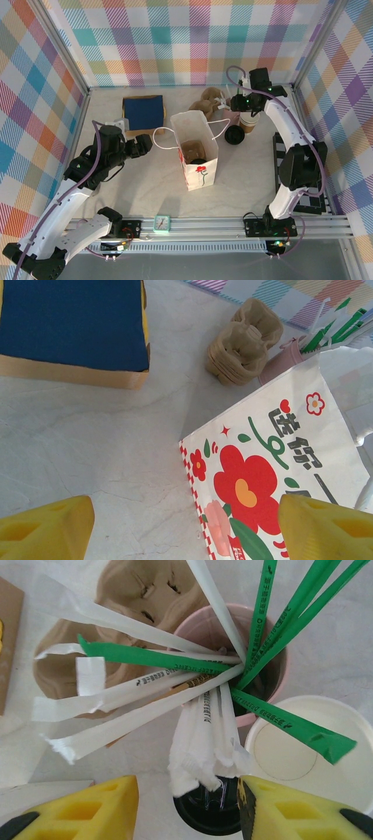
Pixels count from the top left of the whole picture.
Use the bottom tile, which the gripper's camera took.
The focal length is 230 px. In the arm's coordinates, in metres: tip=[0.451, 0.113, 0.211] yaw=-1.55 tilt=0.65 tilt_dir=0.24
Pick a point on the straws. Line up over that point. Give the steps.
Straws: at (151, 662)
Spot straight below the gripper: (187, 787)
Offset right in the picture: about -0.033 m
Offset up in the picture: about 0.072 m
Picture right, in the arm's axes = (cos(yaw), sin(yaw)) = (cos(-1.55), sin(-1.55)) = (0.021, -1.000)
Picture up, in the arm's axes = (-sin(yaw), cos(yaw)) = (1.000, 0.021)
Move = offset right * picture right + offset up * picture up = -0.033 * (0.021, -1.000) + 0.072 * (1.000, 0.021) = (0.071, 0.035) m
New position = tip + move = (0.451, 0.113) + (0.071, 0.035) = (0.522, 0.148) m
Length of the move = sqrt(0.071^2 + 0.035^2) = 0.079 m
Already lined up (within 0.02 m)? 0.079 >= 0.02, so no
